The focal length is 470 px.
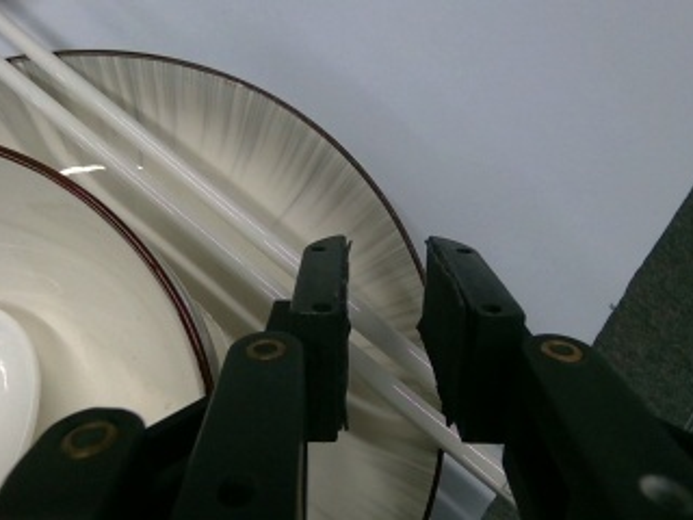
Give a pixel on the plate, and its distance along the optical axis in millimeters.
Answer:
(321, 163), 139 millimeters

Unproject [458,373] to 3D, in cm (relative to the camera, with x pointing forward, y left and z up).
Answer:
(8.0, -1.9, -1.9)

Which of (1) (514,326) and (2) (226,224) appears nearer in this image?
(1) (514,326)

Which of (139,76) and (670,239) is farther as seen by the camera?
(670,239)

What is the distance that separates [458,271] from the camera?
3.51 inches

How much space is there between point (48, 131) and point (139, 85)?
0.031m

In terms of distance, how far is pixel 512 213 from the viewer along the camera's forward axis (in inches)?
6.99

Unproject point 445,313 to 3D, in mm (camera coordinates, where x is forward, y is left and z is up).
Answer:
(88, -19, -10)

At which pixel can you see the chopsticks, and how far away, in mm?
[176,165], 147 mm

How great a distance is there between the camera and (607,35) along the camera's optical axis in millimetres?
199

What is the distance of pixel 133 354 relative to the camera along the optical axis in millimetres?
125

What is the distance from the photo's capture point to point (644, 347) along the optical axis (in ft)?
2.823

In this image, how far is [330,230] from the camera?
0.147m

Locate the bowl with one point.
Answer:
(18, 269)

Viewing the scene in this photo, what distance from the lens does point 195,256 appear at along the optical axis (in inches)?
5.96

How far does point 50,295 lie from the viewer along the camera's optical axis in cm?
12.3

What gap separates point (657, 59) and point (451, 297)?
0.615ft

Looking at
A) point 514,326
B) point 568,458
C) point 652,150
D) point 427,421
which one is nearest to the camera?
point 568,458

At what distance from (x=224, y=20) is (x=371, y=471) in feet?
0.532

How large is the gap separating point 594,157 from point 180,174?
0.157 metres
